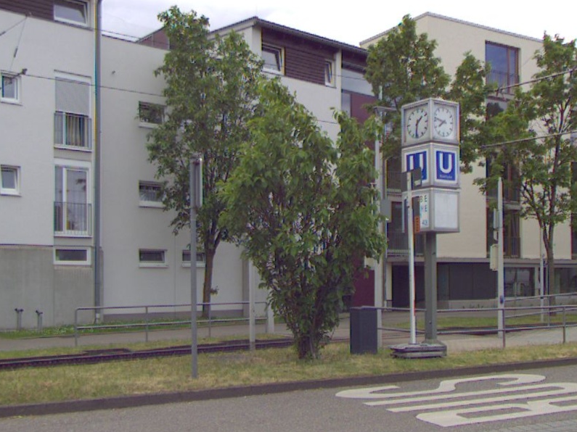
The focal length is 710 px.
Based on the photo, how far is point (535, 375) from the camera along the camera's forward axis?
10.8 meters

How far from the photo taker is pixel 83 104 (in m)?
23.4

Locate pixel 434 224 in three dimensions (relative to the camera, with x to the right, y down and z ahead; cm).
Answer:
(270, 16, 1346)

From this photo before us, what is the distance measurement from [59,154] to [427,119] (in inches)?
531

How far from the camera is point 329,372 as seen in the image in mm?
9894

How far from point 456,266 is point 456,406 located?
84.8 feet

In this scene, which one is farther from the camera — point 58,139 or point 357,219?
point 58,139

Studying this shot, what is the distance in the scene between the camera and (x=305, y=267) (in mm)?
10893

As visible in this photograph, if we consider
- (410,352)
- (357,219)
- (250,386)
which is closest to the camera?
(250,386)

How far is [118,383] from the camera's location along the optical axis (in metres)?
8.60

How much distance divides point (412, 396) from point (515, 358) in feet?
12.4

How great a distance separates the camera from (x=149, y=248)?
25.7m

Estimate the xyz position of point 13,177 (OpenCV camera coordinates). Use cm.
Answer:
(-847, -115, 2169)

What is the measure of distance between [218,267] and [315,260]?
644 inches

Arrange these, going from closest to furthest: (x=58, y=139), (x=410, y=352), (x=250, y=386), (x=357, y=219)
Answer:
1. (x=250, y=386)
2. (x=357, y=219)
3. (x=410, y=352)
4. (x=58, y=139)

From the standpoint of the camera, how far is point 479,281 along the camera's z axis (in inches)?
1358

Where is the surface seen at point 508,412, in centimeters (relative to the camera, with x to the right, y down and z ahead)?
(254, 219, 830)

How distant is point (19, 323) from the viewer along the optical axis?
67.0 ft

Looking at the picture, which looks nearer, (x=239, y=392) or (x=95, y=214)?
(x=239, y=392)

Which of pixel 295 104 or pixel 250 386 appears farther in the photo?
pixel 295 104

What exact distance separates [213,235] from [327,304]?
13096mm

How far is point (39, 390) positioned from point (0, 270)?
1417cm

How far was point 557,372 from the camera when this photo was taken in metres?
11.1
